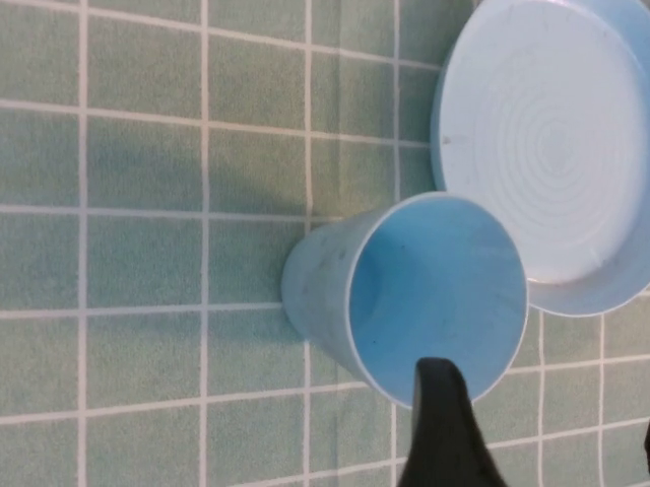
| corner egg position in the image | Can't see any corner egg. |
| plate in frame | Yes. |
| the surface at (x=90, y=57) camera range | 0.255 m. |
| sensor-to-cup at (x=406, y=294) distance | 0.287 m. |
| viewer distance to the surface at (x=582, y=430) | 0.368 m. |
